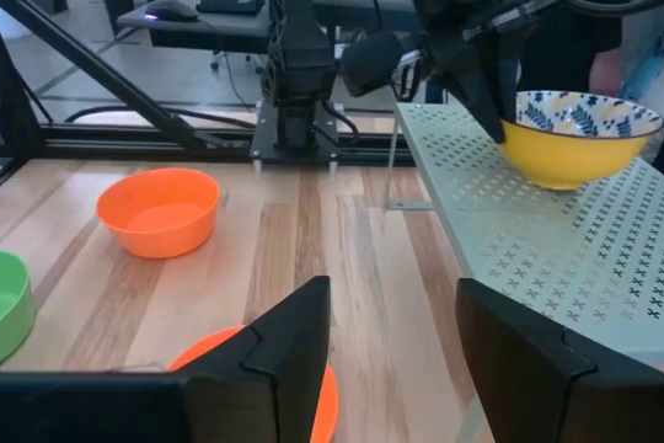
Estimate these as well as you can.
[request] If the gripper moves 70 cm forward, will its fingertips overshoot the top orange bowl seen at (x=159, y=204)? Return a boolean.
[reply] True
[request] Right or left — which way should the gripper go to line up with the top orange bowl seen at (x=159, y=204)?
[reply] Left.
